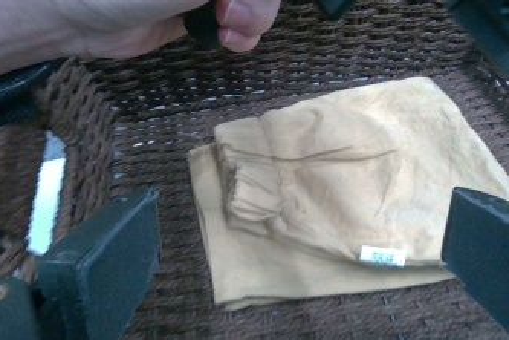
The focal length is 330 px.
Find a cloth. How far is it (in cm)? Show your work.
Pixel: (326, 176)
Edges: (201, 223), (498, 164)
Apparent span = √((498 - 201)² + (223 - 164)²) = 303 px
Real span ≈ 22.1 cm
Depth = focal length × real span / apparent span = 330 × 22.1 / 303 = 24.1 cm
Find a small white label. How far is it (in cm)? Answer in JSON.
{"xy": [375, 256], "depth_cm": 19.5}
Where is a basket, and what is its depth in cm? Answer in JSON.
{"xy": [133, 111], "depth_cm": 31.4}
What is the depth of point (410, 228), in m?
0.21
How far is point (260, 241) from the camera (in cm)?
23.9
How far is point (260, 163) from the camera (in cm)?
23.7
